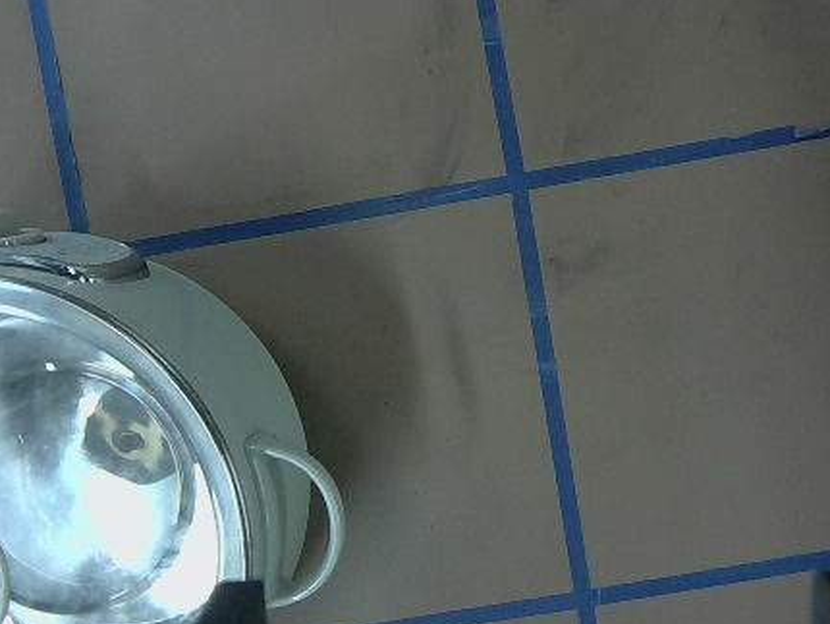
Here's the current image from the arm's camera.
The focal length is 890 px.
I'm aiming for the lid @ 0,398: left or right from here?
Left, I think.

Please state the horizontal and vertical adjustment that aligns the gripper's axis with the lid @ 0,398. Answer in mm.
Move 217 mm to the left and 23 mm down.

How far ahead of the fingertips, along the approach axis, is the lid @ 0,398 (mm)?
232 mm more.

